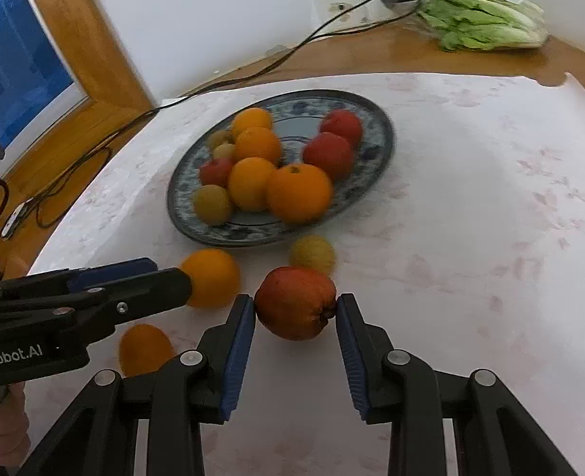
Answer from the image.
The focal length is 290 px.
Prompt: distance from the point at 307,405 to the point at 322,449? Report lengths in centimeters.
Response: Estimated: 2.2 cm.

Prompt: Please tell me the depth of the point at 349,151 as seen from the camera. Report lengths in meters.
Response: 0.168 m, roughly.

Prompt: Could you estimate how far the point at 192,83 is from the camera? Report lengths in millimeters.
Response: That's 448 mm.

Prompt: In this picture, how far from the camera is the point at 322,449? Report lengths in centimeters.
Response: The camera is 10.2 cm from the point at 322,449.

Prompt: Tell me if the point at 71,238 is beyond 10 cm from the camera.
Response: yes

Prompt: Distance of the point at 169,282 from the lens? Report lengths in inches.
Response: Maybe 5.1 in.

